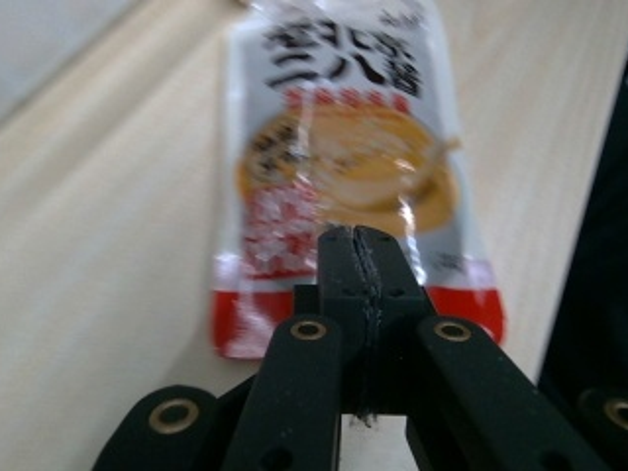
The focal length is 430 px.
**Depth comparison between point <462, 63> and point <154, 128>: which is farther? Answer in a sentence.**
That's point <462, 63>.

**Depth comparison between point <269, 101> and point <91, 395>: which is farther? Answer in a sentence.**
That's point <269, 101>.

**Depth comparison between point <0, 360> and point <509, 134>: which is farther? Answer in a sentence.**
That's point <509, 134>.

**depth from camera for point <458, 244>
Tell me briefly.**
147 mm or so.

